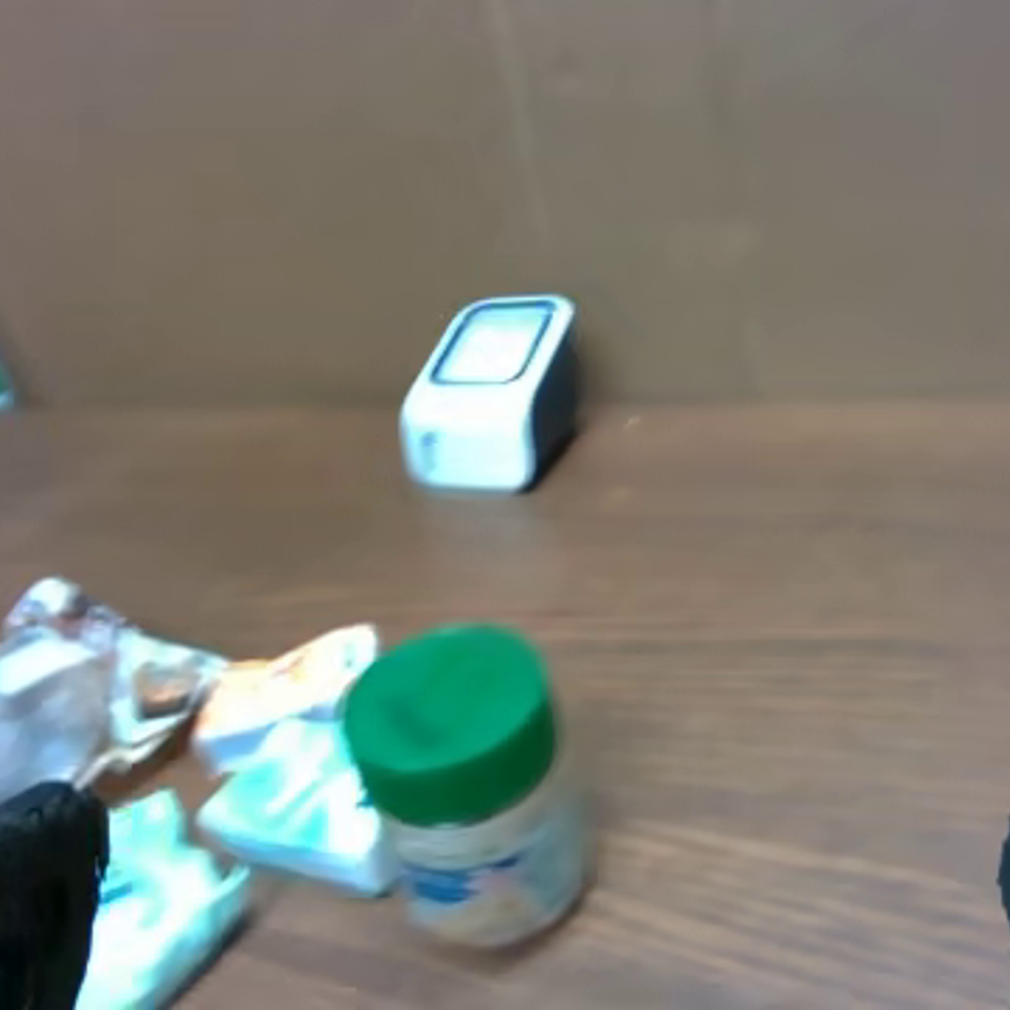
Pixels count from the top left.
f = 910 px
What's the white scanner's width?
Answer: 4 inches
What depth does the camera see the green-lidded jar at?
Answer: 10 inches
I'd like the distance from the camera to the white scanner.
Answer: 22 inches
